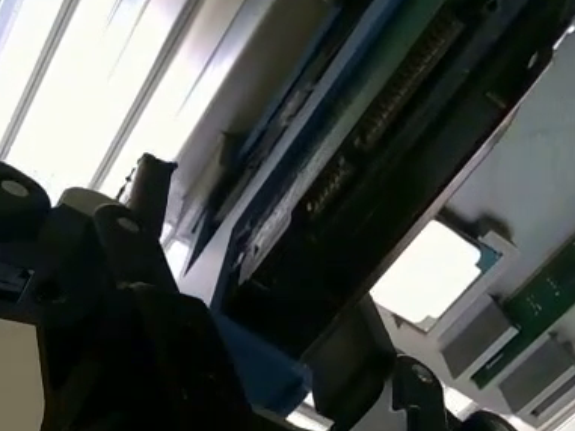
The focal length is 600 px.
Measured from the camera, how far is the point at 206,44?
23.0 centimetres

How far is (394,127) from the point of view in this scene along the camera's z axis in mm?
89

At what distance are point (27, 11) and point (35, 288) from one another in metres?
0.164

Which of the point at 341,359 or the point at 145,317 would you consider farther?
the point at 341,359

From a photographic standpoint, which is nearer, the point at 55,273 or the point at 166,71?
the point at 55,273

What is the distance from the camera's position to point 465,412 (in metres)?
0.305

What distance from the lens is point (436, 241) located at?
0.815ft

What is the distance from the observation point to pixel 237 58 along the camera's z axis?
9.08 inches

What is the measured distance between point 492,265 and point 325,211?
0.602ft

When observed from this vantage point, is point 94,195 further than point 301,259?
Yes

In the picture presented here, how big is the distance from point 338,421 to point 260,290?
41 mm

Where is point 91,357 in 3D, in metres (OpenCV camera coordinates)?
(-0.032, 0.023, 0.093)

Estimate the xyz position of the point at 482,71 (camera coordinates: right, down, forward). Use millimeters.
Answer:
(26, -19, 84)

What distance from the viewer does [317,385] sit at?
0.132 meters

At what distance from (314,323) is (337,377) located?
3.4 centimetres

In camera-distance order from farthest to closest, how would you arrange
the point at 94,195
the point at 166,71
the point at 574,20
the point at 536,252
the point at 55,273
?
1. the point at 536,252
2. the point at 166,71
3. the point at 94,195
4. the point at 55,273
5. the point at 574,20

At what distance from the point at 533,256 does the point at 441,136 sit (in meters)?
0.196

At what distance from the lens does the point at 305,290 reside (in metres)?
0.099

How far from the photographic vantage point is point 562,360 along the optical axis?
0.882 ft

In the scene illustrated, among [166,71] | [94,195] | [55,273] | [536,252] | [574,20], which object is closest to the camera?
[574,20]

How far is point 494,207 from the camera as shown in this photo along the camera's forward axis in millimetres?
253

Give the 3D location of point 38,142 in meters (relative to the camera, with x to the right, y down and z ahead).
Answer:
(-0.104, -0.031, 0.245)
